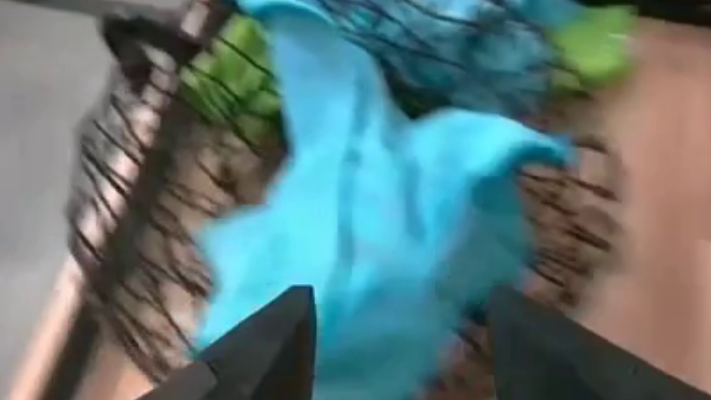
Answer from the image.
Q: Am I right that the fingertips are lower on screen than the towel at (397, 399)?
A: No.
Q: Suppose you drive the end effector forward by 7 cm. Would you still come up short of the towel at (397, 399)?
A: Yes.
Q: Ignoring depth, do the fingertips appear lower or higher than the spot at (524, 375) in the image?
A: Higher.
